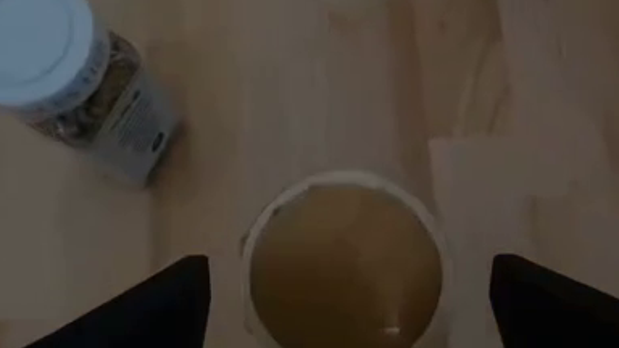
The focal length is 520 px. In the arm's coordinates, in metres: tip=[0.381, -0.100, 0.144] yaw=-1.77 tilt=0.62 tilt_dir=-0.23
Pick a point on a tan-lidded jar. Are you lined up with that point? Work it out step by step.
Tan-lidded jar: at (347, 276)
Going straight down, the gripper lands at: (345, 294)
Error right in the image ≈ 0.001 m
Error up in the image ≈ 0.004 m
Image right, in the arm's axes = (cos(yaw), sin(yaw)) = (cos(-1.77), sin(-1.77)) = (-0.198, -0.980)
Image up, in the arm's axes = (-sin(yaw), cos(yaw)) = (0.980, -0.198)
Move = error right × image right + error up × image up = 0.001 × (-0.198, -0.980) + 0.004 × (0.980, -0.198) = (0.004, -0.002) m
New position = tip + move = (0.381, -0.100) + (0.004, -0.002) = (0.385, -0.102) m
Distance to move = √(0.004² + (-0.002)²) = 0.004 m
Lined up (within 0.02 m)? 0.004 < 0.02, so yes
